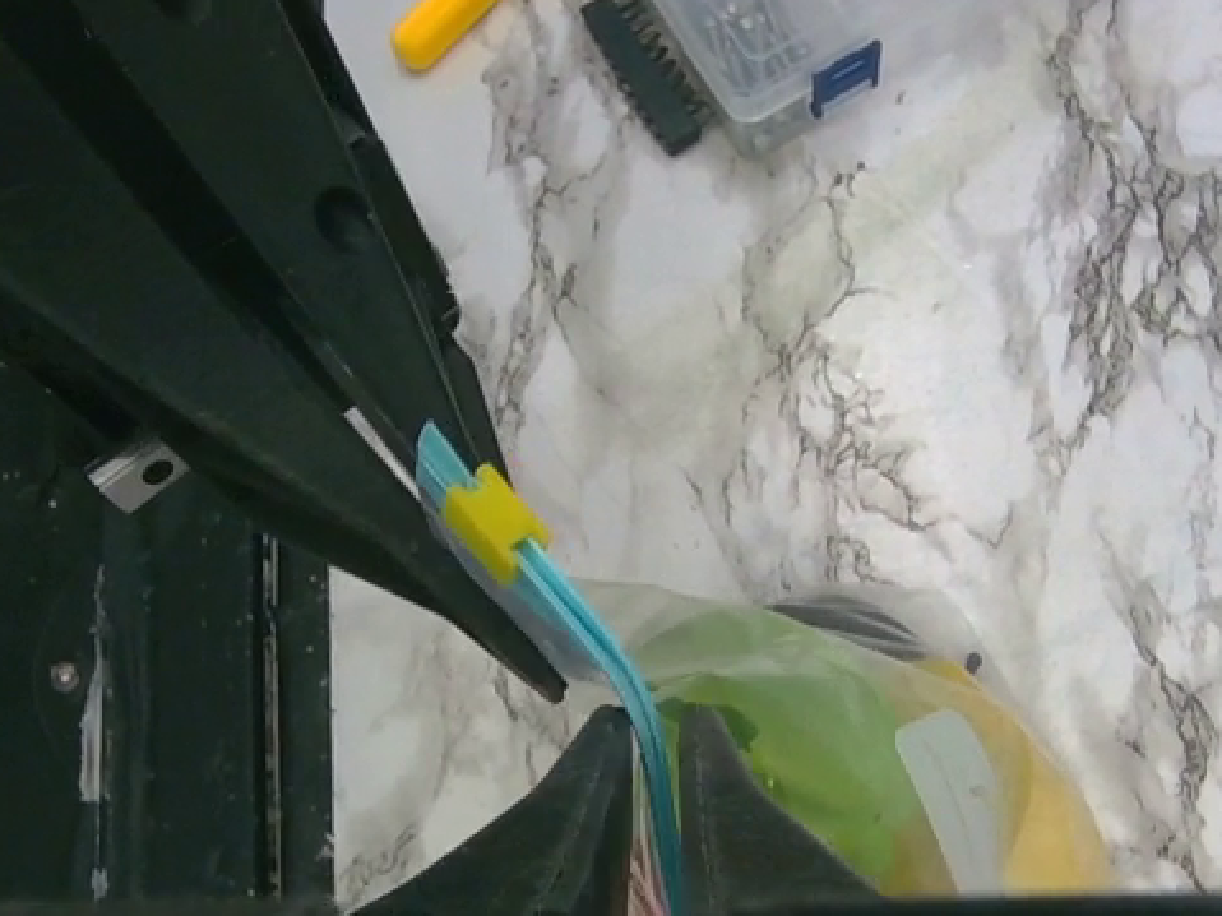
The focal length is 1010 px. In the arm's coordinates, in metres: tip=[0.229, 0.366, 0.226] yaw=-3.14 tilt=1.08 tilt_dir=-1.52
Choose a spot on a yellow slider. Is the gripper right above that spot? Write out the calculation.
Yellow slider: at (422, 29)
Spot straight below the gripper: (740, 772)
Offset right in the picture: about -0.124 m
Offset up in the picture: about 0.300 m
Picture right, in the arm's axes = (cos(yaw), sin(yaw)) = (cos(-3.14), sin(-3.14)) = (-1.000, -0.002)
Picture up, in the arm's axes = (-sin(yaw), cos(yaw)) = (0.002, -1.000)
Move = offset right * picture right + offset up * picture up = -0.124 * (-1.000, -0.002) + 0.300 * (0.002, -1.000) = (0.125, -0.300) m
Goal = tip + move = (0.229, 0.366) + (0.125, -0.300) = (0.354, 0.066) m
Distance to move = sqrt(0.125^2 + (-0.300)^2) = 0.325 m
Lined up (within 0.02 m)? 0.325 >= 0.02, so no
